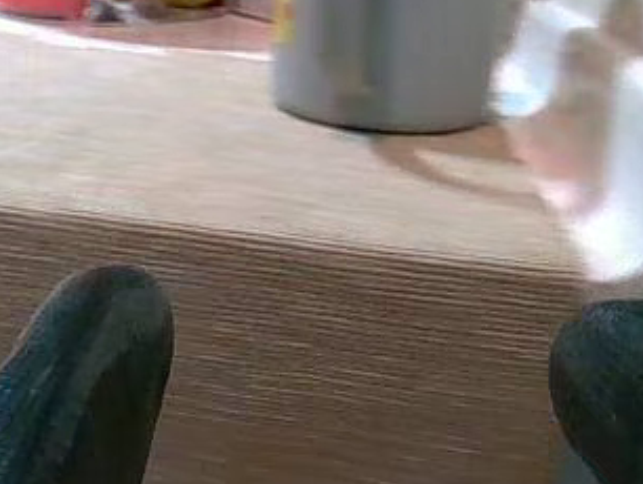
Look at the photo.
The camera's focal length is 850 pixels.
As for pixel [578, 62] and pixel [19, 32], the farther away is pixel [19, 32].
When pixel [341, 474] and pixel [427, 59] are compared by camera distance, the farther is pixel [427, 59].
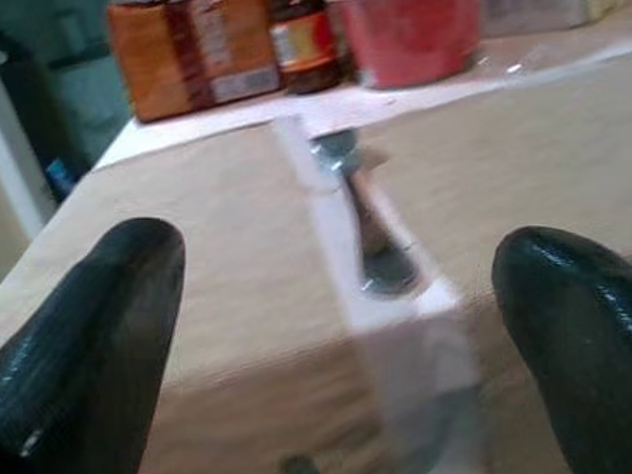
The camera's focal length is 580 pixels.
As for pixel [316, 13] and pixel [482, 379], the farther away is pixel [316, 13].
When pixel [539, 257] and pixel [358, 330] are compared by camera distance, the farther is pixel [358, 330].
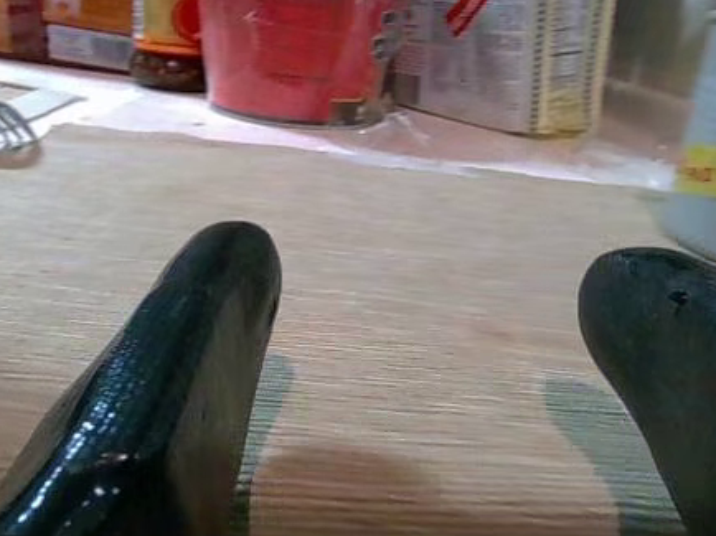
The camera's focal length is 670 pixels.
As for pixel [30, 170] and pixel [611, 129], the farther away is pixel [611, 129].
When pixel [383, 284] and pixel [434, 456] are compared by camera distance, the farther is pixel [383, 284].
